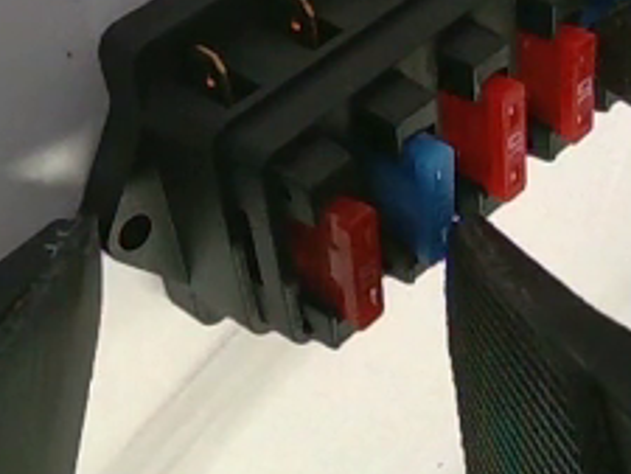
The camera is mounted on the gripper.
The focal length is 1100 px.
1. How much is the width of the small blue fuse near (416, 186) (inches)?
around 0.4 in
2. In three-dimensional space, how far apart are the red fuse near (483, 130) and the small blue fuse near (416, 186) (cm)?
around 1.5 cm
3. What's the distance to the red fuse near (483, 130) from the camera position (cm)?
around 14.9 cm
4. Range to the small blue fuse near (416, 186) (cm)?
around 14.0 cm
